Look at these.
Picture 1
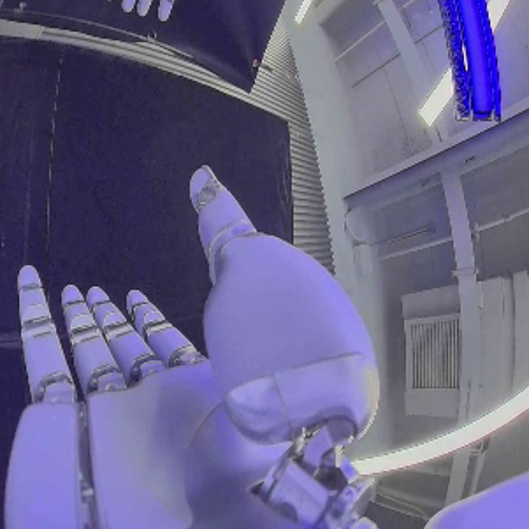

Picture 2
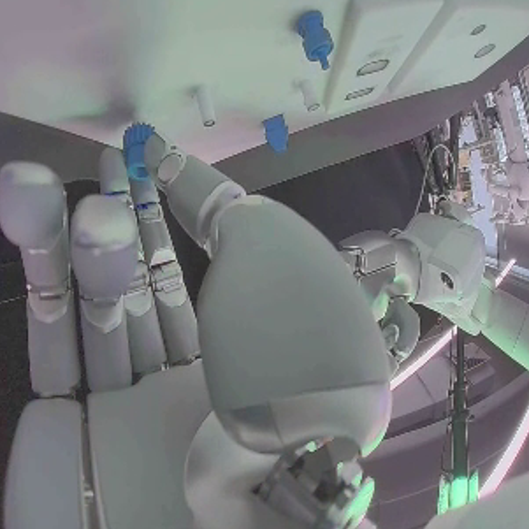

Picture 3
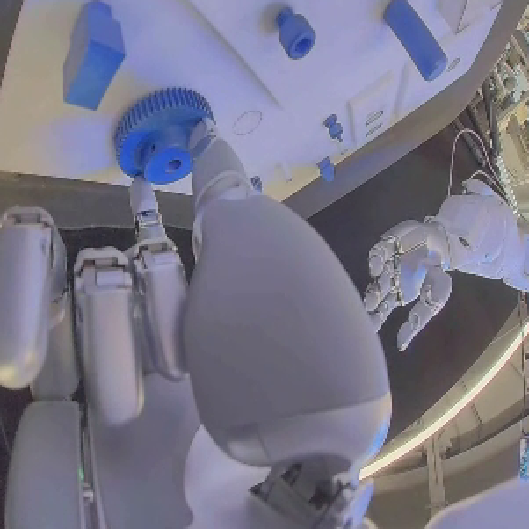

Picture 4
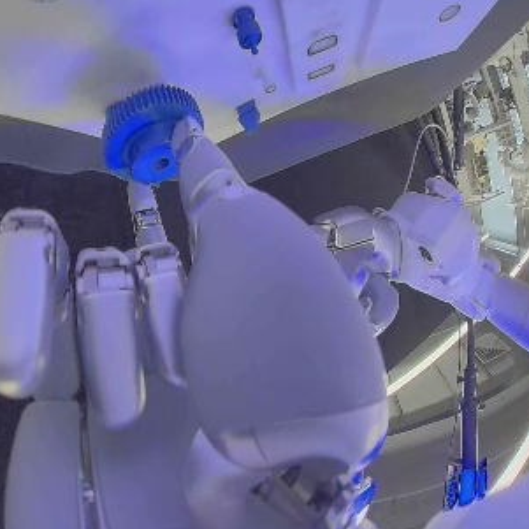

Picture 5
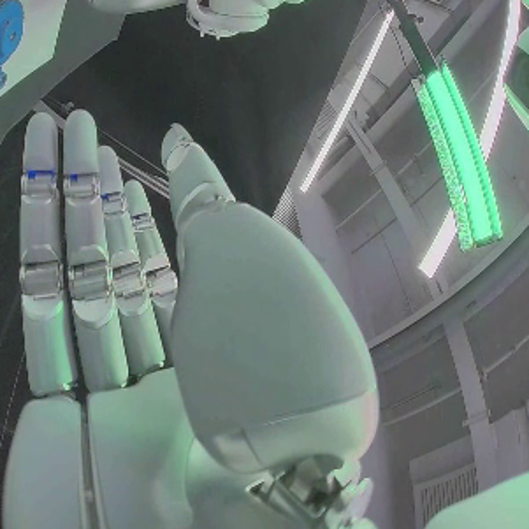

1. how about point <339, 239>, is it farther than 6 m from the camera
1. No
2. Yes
1
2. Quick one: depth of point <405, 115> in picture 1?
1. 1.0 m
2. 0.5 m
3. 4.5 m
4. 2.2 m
4
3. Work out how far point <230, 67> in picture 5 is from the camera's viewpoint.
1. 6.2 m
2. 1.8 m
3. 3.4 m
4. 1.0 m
4
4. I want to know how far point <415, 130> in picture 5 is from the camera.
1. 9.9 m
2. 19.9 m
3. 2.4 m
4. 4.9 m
3
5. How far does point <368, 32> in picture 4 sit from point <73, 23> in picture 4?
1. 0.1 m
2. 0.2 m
2
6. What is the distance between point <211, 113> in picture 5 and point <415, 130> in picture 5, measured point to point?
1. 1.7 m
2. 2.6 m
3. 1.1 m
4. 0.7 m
2
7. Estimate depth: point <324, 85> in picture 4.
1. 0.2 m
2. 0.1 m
1
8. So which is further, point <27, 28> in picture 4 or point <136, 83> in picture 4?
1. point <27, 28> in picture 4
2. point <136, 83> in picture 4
2
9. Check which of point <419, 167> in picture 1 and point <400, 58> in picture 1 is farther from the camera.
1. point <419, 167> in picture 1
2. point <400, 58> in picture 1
2
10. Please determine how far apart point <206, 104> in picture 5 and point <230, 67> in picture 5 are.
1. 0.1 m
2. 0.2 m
2
